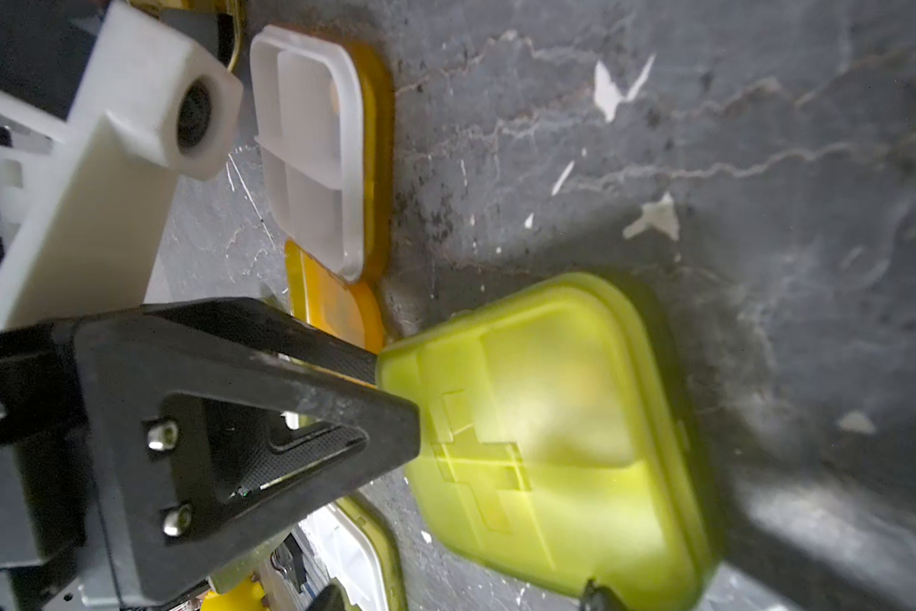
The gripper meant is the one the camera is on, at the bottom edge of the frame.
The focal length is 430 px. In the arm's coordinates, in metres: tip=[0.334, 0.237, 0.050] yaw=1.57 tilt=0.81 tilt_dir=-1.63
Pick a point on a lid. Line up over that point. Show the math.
Lid: pixel (552, 480)
Going straight down, the gripper lands at: (544, 542)
Error right in the image ≈ 0.001 m
Error up in the image ≈ 0.019 m
Image right, in the arm's axes = (cos(yaw), sin(yaw)) = (cos(1.57), sin(1.57)) = (0.001, 1.000)
Image up, in the arm's axes = (-sin(yaw), cos(yaw)) = (-1.000, 0.001)
Move = error right × image right + error up × image up = 0.001 × (0.001, 1.000) + 0.019 × (-1.000, 0.001) = (-0.019, 0.001) m
Target = tip + move = (0.334, 0.237) + (-0.019, 0.001) = (0.315, 0.238) m
Length of the move = √((-0.019)² + 0.001²) = 0.019 m
Lined up before moving (within 0.02 m)? 0.019 < 0.02, so yes
